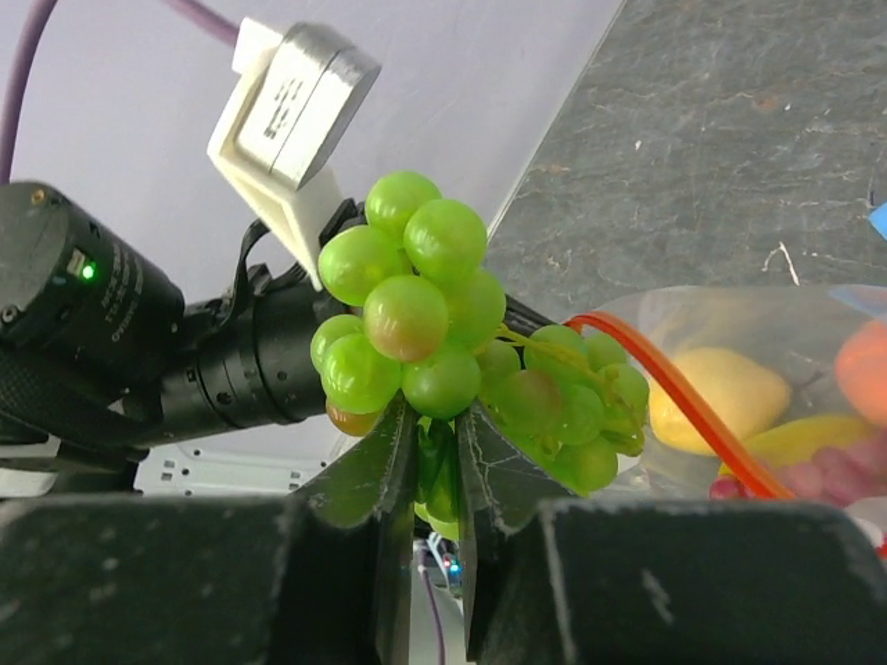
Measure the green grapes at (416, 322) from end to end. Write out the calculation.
Physical size ≈ 1.8 cm
Edge pixels: (364, 303), (445, 333)
Size in pixels = √((445 − 364)² + (333 − 303)²) = 86 px
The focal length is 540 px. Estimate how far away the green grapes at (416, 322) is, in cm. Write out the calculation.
Depth = focal length × physical size ÷ size in pixels = 540 × 1.8 ÷ 86 = 11.3 cm
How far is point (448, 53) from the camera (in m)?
0.667
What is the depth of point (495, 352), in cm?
14.1
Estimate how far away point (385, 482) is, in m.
0.084
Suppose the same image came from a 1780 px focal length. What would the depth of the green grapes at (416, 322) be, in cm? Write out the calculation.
Depth = focal length × physical size ÷ size in pixels = 1780 × 1.8 ÷ 86 = 37.3 cm
